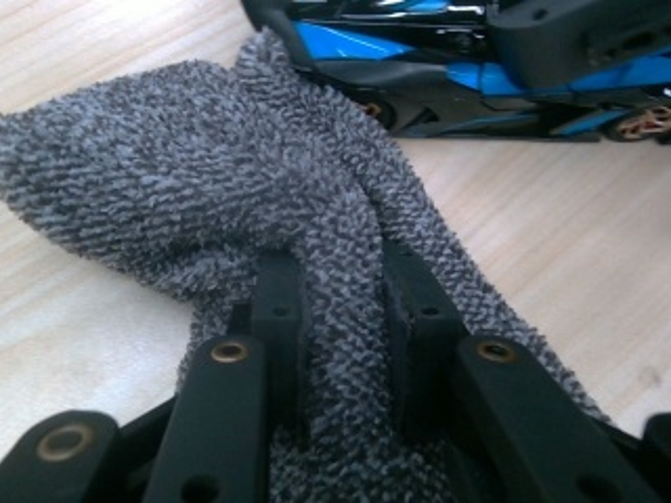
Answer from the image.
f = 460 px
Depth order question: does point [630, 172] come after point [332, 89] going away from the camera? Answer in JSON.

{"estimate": true}

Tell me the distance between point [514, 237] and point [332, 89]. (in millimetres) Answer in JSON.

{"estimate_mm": 71}

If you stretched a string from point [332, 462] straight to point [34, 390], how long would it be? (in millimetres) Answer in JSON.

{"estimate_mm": 85}

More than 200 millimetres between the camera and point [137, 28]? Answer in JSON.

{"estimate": false}

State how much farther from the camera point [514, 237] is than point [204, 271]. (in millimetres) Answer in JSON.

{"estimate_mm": 57}

